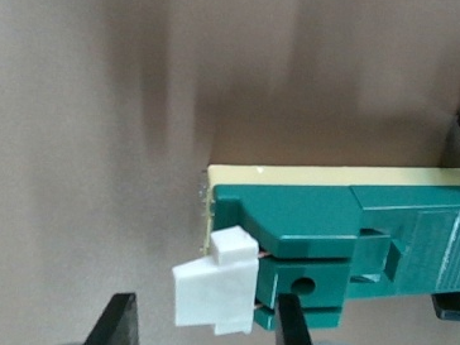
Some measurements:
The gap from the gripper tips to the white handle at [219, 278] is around 0.021 meters.
